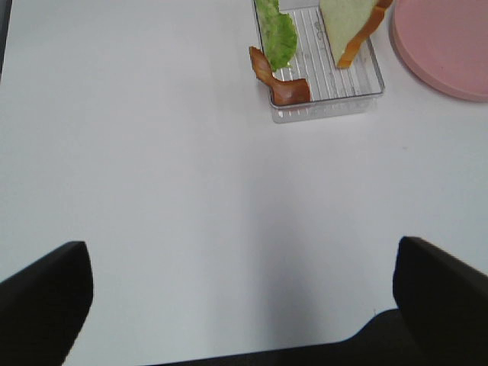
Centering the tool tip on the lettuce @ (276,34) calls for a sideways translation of 5 cm to the right.
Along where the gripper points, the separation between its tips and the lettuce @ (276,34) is 42 cm.
